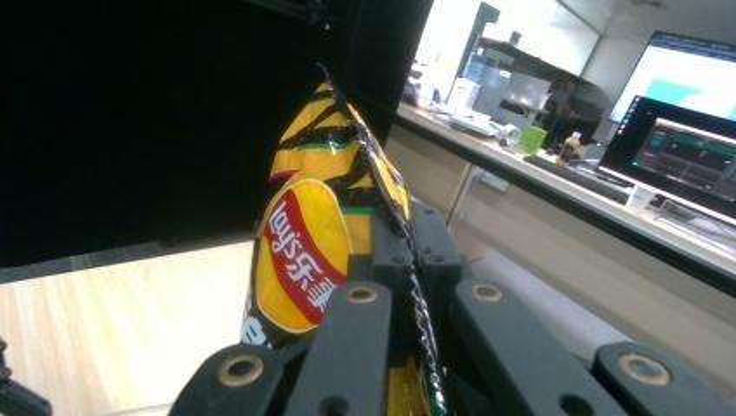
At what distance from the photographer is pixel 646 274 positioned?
1337 mm

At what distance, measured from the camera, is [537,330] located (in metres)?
0.060

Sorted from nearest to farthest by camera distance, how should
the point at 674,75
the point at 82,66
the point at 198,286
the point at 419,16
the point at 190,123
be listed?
the point at 198,286, the point at 82,66, the point at 190,123, the point at 419,16, the point at 674,75

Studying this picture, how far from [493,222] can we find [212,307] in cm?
144.0

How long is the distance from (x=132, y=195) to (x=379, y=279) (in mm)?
1257

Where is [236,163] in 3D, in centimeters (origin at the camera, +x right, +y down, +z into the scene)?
(-46.7, -16.1, 134.6)

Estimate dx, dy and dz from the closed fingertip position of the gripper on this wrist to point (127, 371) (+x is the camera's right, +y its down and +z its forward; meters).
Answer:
(-0.279, 0.177, 0.308)

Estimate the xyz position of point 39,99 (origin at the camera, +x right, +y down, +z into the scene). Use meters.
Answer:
(-0.758, -0.252, 0.864)

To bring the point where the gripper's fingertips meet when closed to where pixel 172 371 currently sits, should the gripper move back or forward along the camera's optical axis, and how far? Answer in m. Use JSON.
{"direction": "forward", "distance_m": 0.323}

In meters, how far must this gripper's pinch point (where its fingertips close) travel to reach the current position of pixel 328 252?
0.029

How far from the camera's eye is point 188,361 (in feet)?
1.485

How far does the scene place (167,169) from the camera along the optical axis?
1161 millimetres

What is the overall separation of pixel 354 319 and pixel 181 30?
1.196 meters

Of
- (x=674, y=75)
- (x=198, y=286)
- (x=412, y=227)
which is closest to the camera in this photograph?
(x=412, y=227)

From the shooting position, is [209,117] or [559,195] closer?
[559,195]

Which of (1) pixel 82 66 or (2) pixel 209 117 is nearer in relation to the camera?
(1) pixel 82 66

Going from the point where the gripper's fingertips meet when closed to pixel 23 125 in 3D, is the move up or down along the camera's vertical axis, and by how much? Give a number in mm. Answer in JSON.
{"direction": "up", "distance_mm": 198}

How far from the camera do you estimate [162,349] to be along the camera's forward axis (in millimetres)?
457

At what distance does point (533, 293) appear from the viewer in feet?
7.121

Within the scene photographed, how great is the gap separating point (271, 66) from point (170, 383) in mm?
1090

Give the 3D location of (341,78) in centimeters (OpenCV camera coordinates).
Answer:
(-10.2, -49.6, 143.7)

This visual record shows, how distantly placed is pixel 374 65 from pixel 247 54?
471mm

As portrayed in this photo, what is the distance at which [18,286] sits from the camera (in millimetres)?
480

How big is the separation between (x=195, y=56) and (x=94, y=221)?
0.557 meters

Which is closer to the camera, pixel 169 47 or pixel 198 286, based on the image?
pixel 198 286

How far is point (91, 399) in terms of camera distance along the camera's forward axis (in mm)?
383

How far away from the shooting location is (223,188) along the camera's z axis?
53.47 inches
